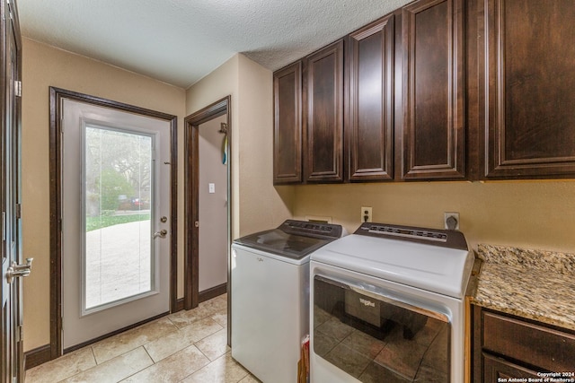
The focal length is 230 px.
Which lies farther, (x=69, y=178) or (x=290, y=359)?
(x=69, y=178)

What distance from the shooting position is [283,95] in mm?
1979

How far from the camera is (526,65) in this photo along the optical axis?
1.02 meters

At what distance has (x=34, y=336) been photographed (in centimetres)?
169

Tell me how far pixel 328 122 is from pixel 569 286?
146 centimetres

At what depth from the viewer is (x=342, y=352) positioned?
1.20 meters

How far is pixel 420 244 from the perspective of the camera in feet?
4.64

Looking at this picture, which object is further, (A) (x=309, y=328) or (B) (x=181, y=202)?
(B) (x=181, y=202)

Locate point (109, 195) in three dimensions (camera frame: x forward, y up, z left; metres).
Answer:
(2.02, -0.03, 1.55)

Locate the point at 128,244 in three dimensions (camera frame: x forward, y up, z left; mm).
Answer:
(2145, -488, 1461)

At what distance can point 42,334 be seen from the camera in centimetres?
172

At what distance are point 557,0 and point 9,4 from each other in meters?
2.34

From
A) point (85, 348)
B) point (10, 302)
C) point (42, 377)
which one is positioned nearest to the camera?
point (10, 302)

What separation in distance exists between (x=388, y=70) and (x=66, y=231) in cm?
259

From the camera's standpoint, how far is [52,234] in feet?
5.72

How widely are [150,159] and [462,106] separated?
2.47m

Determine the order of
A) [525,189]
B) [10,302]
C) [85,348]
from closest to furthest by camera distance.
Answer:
[10,302]
[525,189]
[85,348]

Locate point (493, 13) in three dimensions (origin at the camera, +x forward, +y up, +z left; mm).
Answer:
(1091, 834, -966)

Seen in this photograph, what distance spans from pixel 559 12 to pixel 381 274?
1.32m

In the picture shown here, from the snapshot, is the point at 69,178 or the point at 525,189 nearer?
the point at 525,189

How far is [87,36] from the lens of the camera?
1637 mm

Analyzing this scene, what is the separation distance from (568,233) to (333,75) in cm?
157

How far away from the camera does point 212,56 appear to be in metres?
1.89
